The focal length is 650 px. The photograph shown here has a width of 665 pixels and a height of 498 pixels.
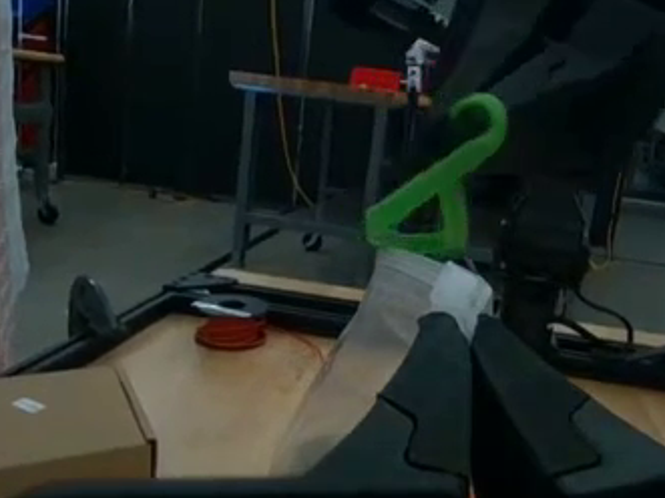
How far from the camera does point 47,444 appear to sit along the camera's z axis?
13.60 inches

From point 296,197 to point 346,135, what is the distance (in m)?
0.45

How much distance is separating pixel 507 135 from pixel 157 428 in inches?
14.93

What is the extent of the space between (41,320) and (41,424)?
7.988 feet

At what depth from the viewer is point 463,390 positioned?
0.251 ft

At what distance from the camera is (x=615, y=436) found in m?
0.06

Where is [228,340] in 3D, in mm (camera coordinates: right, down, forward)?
(-93, 83, 614)

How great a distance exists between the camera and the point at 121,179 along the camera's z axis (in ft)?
16.32

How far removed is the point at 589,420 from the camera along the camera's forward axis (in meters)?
0.07

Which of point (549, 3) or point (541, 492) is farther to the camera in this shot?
point (549, 3)

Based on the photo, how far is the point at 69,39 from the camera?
16.201ft

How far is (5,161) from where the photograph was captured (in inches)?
53.55

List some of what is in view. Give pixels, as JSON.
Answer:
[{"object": "green rubber band", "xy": [438, 179]}]

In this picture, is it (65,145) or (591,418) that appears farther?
(65,145)

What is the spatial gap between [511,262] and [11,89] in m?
1.15

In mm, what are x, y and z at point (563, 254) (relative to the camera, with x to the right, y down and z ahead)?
(213, 5, 579)

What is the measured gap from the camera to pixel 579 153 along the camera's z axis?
19.2 centimetres

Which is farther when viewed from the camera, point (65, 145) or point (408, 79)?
point (65, 145)
